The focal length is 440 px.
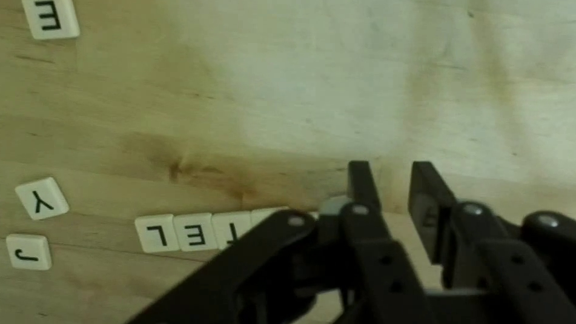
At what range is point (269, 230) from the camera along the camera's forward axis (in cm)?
11.7

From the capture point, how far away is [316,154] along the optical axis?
0.647 ft

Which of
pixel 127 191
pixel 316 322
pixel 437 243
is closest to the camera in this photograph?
pixel 437 243

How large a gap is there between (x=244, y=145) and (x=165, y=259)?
0.077m

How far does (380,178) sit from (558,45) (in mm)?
89

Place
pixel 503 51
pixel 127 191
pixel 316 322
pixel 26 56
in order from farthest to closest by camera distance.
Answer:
1. pixel 316 322
2. pixel 127 191
3. pixel 26 56
4. pixel 503 51

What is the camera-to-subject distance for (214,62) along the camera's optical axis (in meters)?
0.185

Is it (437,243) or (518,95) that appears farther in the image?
(518,95)

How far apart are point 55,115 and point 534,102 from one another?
0.206 m

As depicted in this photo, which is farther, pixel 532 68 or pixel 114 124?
pixel 114 124

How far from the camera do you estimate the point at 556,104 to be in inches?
6.96

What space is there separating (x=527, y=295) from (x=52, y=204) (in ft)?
0.677

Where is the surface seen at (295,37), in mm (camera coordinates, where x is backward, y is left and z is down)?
(-177, -3, -50)

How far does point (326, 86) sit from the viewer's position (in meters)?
0.184

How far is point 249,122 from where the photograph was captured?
0.638ft

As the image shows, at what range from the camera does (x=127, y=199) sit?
21.7 cm

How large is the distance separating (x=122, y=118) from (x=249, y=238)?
0.375 feet

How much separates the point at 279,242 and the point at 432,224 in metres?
0.058

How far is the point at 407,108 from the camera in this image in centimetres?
18.4

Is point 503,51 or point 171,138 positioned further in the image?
point 171,138

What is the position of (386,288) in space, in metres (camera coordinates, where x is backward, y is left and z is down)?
(-0.088, -0.019, 0.025)

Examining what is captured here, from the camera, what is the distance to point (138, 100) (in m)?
0.196

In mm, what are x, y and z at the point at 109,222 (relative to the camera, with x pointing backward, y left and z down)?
(-224, 87, 30)
